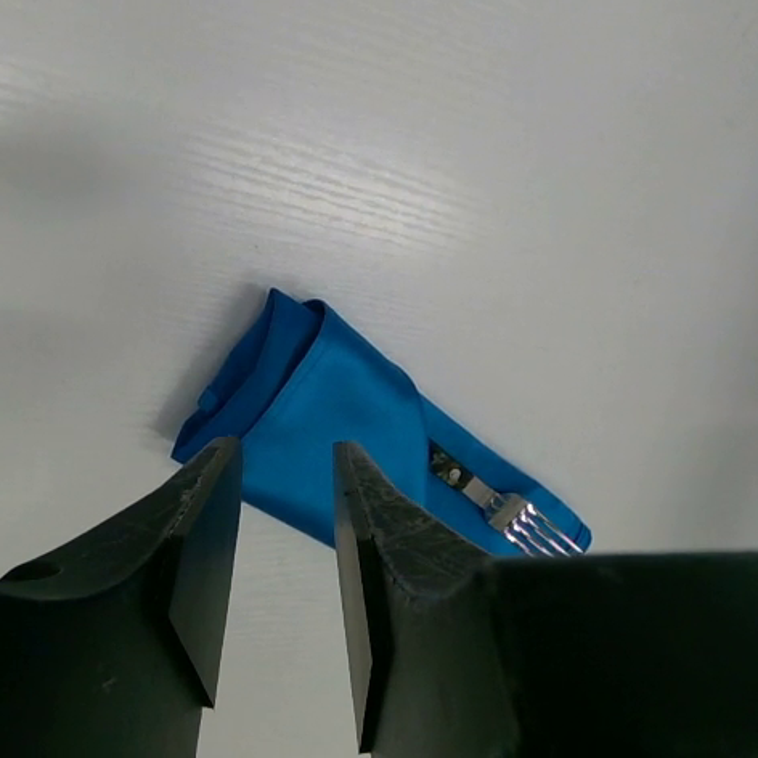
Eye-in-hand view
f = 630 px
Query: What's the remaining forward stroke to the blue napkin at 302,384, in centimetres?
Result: 7
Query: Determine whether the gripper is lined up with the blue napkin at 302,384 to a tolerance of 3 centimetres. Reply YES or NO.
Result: NO
